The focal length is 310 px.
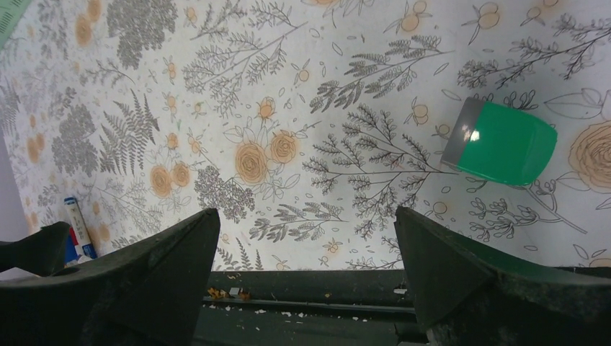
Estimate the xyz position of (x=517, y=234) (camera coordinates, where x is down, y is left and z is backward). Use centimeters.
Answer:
(3.7, -13.5, -19.9)

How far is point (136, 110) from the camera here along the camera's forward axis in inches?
14.99

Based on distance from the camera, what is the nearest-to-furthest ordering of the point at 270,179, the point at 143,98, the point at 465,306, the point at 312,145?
the point at 465,306
the point at 312,145
the point at 270,179
the point at 143,98

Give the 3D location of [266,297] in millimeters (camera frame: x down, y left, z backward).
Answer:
(134, 47, -344)

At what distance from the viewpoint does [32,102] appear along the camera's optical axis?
0.523 m

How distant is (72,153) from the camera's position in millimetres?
481

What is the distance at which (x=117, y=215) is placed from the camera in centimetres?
44.0

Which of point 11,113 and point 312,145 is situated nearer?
point 312,145

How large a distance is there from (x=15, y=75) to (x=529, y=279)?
764 millimetres

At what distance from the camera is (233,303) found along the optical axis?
357mm

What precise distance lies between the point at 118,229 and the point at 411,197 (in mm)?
416

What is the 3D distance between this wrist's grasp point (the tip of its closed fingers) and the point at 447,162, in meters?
0.105

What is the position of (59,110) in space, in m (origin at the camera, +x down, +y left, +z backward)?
(-0.103, 0.388, -0.480)

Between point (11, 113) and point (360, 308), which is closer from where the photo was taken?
point (360, 308)

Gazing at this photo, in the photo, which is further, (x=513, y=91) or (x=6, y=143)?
(x=6, y=143)

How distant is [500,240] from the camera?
20.4 cm

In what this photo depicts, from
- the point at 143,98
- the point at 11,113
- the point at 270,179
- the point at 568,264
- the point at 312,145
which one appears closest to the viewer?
the point at 568,264

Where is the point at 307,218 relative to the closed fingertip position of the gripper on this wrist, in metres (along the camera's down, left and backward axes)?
(0.019, 0.000, -0.129)

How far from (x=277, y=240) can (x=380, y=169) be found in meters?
0.123

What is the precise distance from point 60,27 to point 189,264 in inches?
20.21

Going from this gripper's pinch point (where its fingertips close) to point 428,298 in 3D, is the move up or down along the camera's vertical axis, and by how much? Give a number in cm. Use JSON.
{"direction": "down", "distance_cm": 2.5}

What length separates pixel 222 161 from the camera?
32.0 cm

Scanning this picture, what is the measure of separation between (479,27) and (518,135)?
73 mm

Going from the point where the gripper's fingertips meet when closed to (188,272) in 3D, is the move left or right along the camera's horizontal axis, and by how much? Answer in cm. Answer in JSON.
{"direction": "left", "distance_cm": 4.3}

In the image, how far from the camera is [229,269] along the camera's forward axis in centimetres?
34.0

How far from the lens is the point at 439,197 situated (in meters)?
0.219

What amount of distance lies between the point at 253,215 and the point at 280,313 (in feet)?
0.336
